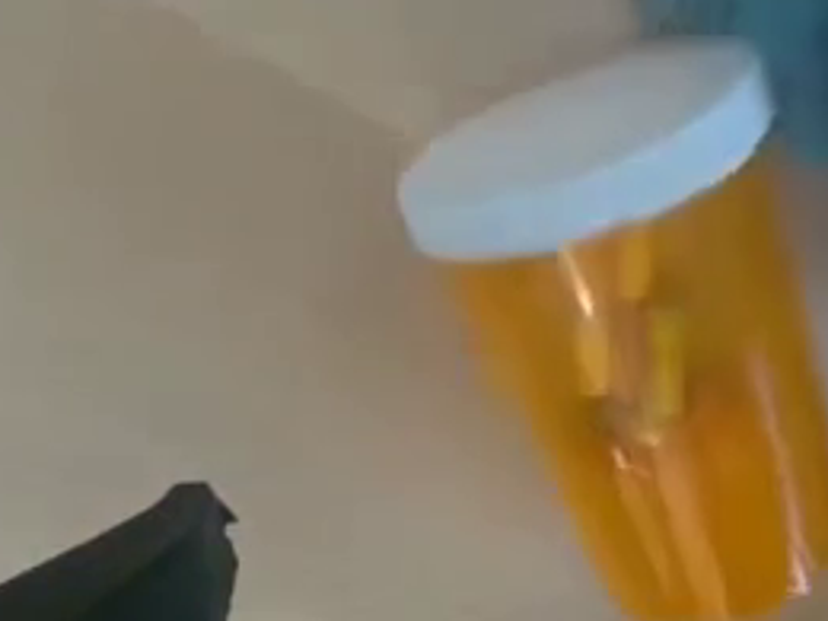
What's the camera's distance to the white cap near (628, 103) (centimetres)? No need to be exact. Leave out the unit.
14
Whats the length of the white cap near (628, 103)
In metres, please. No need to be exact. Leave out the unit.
0.05
